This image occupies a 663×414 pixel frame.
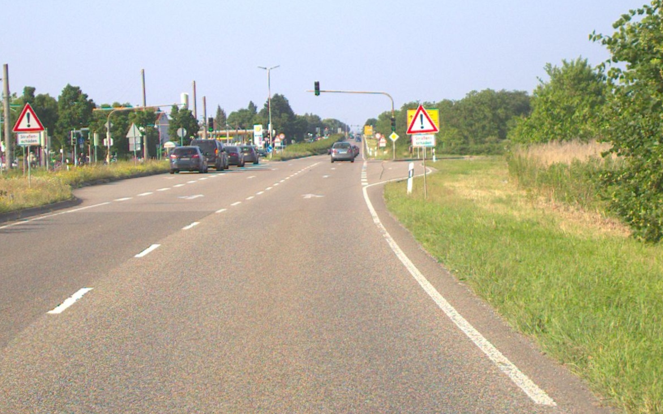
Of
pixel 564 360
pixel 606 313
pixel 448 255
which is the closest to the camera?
pixel 564 360

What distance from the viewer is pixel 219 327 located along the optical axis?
1574cm

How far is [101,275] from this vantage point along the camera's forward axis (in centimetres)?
2183

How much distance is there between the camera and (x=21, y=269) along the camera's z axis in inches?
903

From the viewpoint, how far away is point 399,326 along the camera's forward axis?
1603 centimetres

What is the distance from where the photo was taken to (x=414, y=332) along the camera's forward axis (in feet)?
50.9

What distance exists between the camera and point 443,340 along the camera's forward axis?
14952mm

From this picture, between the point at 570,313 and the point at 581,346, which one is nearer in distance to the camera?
the point at 581,346

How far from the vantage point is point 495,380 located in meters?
12.4

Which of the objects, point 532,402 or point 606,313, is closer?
point 532,402

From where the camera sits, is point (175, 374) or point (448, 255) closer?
point (175, 374)

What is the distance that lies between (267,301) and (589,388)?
649 centimetres

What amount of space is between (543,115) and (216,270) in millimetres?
47690

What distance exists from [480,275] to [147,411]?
10.7 meters

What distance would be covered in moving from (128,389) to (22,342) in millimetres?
2866

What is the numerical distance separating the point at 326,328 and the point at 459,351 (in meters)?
1.81

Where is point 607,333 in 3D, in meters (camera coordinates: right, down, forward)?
(1.92, 0.87, 13.55)

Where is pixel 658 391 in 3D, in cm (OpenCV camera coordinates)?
(185, 104, 1106)

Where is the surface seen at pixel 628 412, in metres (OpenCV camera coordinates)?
(1.69, 1.16, 11.12)

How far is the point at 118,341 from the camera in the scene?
14.7 metres

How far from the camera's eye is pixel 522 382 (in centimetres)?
1241

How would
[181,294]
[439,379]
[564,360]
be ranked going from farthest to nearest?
[181,294] > [564,360] > [439,379]

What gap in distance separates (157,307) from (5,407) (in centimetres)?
670
